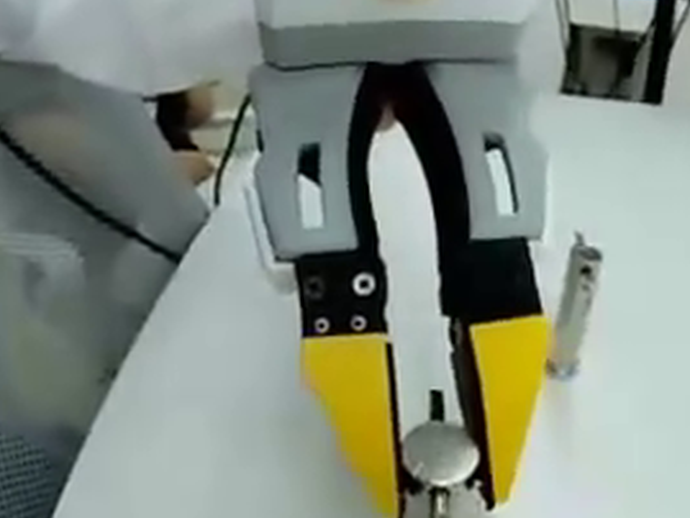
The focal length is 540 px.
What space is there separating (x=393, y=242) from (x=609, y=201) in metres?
0.164

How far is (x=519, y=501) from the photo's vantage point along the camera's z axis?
176 millimetres

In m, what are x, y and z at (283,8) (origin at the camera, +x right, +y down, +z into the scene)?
(-0.018, -0.066, 0.132)

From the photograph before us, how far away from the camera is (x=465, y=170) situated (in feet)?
0.476

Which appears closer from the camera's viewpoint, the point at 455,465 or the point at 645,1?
the point at 455,465

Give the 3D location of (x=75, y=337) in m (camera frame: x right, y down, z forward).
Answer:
(-0.154, 0.040, 0.279)

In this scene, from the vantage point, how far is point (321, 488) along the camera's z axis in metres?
0.190

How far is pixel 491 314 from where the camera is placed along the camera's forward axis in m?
0.132

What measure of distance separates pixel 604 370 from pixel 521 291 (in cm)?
12.4

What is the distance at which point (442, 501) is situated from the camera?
0.121 metres

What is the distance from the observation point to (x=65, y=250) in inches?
11.39

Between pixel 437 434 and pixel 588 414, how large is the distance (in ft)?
0.368

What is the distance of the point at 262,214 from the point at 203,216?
25.5 centimetres

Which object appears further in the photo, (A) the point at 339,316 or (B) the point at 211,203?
(B) the point at 211,203

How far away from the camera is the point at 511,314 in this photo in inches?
5.19

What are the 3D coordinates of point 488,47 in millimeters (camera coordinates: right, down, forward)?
(40, -63, 148)

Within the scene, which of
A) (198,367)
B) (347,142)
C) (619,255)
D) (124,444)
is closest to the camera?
(347,142)

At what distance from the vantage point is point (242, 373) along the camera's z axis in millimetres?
246

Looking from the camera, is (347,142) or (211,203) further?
(211,203)

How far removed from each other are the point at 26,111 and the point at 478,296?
284mm

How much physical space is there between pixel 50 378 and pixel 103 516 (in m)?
0.103

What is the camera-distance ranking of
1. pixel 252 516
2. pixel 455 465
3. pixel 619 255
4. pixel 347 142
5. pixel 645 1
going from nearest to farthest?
pixel 455 465 → pixel 347 142 → pixel 252 516 → pixel 619 255 → pixel 645 1

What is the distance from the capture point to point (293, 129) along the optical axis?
150mm
